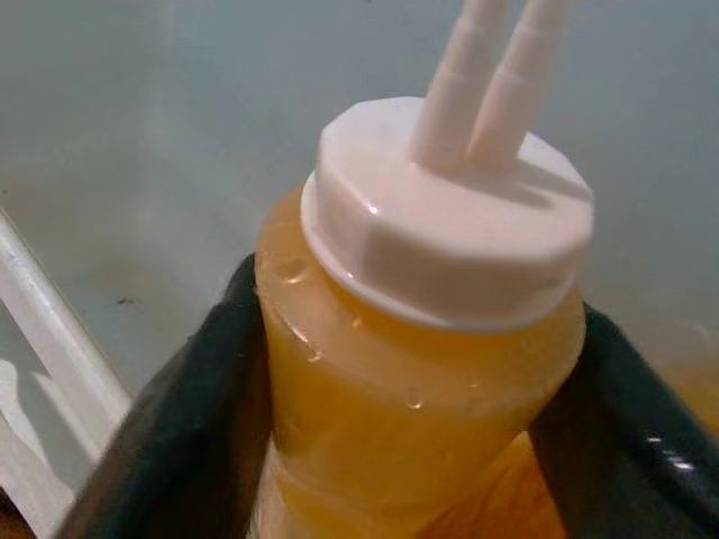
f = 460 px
Relative to the camera, the point at x=558, y=280 sits at a depth of 0.06m.
The point at x=569, y=197 sits 0.06m from the camera.
From where the picture was taken, the point at x=627, y=362 is about 0.06m away.
Seen from the camera, the point at x=48, y=307 lies at a depth of 0.11m.
